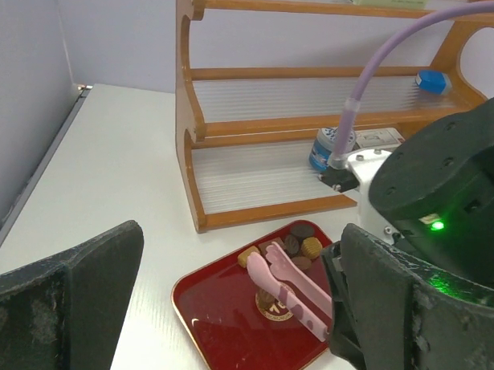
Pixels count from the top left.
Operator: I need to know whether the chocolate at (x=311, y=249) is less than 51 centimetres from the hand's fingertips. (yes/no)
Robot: yes
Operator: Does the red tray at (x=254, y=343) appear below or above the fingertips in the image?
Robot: below
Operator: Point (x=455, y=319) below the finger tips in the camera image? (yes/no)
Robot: yes
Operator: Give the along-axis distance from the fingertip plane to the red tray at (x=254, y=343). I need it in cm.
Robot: 3.5 centimetres
